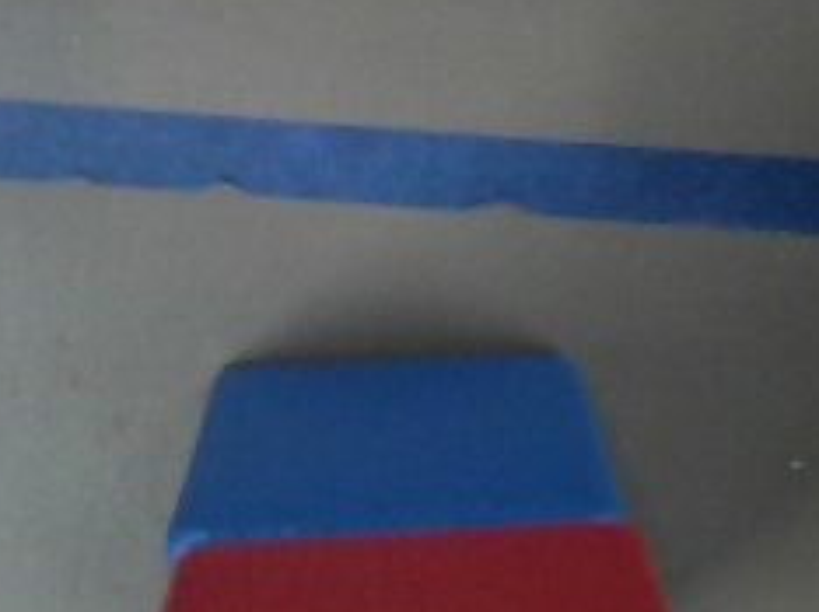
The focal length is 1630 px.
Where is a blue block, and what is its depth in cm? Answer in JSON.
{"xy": [348, 445], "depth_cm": 19.2}
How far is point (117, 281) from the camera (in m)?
0.213
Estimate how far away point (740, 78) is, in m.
0.203
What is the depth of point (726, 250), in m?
0.212
